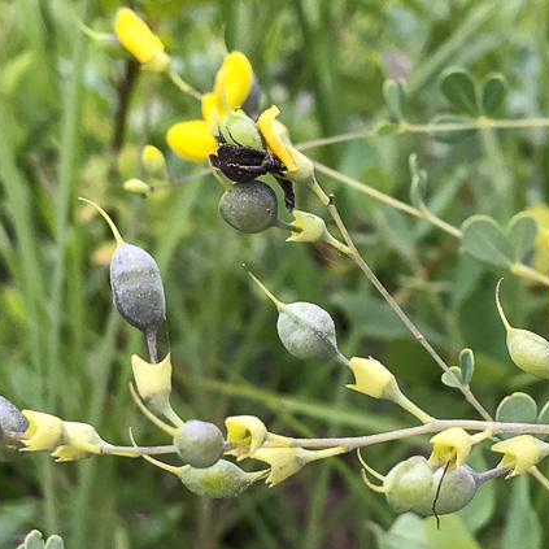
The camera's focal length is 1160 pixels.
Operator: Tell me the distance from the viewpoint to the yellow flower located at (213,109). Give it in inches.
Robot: 5.2 inches
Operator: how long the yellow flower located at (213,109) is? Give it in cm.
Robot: 1.4 centimeters
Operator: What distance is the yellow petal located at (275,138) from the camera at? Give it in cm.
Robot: 12.4 centimeters
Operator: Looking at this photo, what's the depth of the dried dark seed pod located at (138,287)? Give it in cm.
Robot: 12.3 centimeters
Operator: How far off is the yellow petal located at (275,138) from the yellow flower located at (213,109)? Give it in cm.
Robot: 1.3 centimeters
